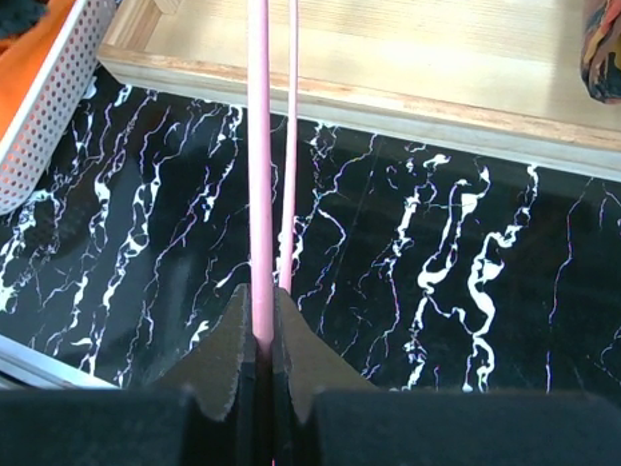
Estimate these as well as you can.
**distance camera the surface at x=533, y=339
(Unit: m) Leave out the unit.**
0.418

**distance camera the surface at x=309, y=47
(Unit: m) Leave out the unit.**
0.539

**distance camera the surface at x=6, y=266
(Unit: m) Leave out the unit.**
0.536

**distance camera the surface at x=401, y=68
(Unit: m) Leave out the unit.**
0.509

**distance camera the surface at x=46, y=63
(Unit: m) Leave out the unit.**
0.492

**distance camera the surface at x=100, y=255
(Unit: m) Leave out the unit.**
0.518

